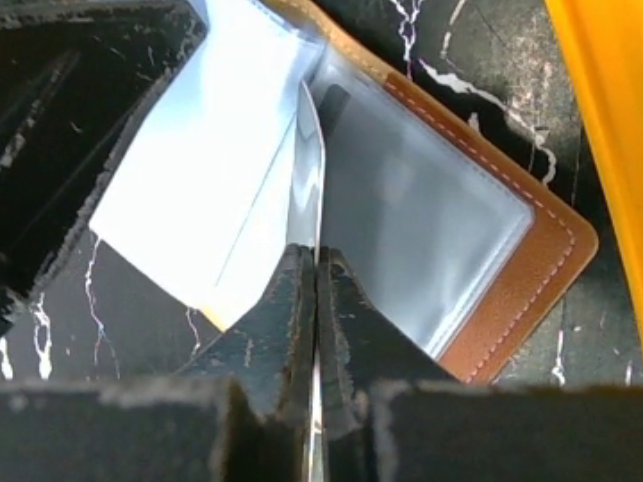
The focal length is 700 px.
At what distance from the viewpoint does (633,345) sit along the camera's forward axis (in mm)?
148

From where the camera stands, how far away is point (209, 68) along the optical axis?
180 millimetres

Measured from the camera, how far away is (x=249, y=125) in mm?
180

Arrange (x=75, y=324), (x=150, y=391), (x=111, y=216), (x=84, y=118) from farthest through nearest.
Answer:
(x=75, y=324)
(x=111, y=216)
(x=84, y=118)
(x=150, y=391)

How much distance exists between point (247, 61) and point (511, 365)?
97mm

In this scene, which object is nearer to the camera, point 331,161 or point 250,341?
point 250,341

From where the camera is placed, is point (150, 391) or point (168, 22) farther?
point (168, 22)

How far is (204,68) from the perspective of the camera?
0.181 m

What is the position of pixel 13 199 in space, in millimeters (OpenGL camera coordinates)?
(-64, 9, -145)

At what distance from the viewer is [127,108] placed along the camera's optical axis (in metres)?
0.159

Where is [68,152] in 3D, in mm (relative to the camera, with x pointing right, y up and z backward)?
(-55, 19, -152)

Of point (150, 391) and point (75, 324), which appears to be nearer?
point (150, 391)

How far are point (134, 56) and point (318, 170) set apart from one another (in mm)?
50

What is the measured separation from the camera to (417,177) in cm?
15.7

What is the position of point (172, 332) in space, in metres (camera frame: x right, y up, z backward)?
(-0.050, -0.031, -0.241)

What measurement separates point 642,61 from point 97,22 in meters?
0.109

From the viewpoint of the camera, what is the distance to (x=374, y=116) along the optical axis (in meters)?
0.161

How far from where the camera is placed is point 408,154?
0.517ft

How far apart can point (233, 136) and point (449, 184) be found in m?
0.061

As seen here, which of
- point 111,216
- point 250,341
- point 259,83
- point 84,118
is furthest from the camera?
point 111,216

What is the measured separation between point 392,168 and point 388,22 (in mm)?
34

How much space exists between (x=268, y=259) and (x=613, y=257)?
0.288ft

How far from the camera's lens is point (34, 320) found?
0.295 metres
